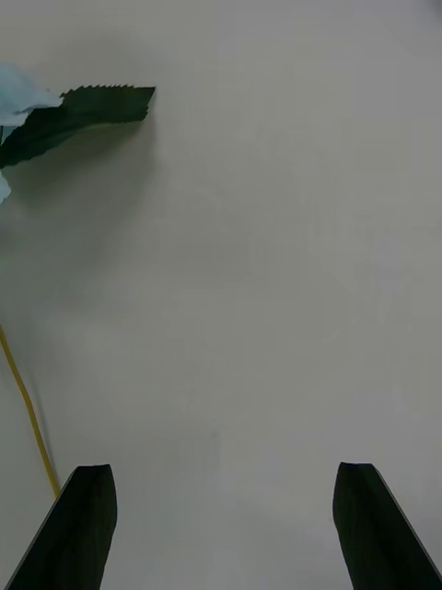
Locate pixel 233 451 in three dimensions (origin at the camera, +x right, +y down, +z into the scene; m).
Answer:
(0.009, 0.086, 0.200)

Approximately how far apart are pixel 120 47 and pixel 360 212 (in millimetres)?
172

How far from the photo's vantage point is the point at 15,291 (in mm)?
231

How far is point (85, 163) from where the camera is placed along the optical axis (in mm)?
220

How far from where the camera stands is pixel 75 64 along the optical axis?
0.222m

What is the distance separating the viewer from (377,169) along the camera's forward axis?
0.183 meters

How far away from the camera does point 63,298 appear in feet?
0.731

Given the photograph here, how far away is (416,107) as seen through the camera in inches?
7.05

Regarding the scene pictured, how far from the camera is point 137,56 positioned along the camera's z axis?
21.2 centimetres

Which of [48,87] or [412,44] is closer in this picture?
[412,44]

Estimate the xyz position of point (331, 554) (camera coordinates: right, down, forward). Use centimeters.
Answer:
(6.1, 13.6, 18.8)

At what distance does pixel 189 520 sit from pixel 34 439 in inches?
4.28

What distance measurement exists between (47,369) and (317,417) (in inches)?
6.44

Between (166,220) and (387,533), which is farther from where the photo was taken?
(166,220)

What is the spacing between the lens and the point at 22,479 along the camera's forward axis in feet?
0.753

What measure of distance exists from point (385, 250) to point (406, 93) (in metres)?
0.079
